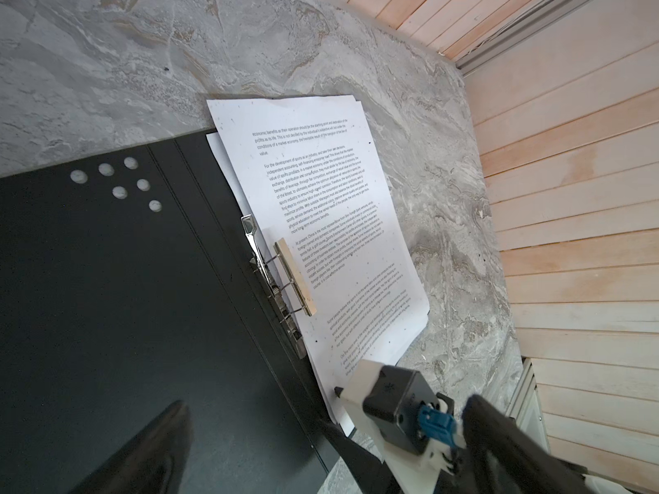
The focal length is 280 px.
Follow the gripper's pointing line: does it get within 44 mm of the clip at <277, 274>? no
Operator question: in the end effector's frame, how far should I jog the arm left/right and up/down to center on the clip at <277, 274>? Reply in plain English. You'd move 43 mm left and 42 mm down.
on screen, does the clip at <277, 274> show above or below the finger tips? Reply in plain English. The clip at <277, 274> appears above the finger tips in the camera image.
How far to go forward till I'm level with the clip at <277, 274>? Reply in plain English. I'd say 158 mm.
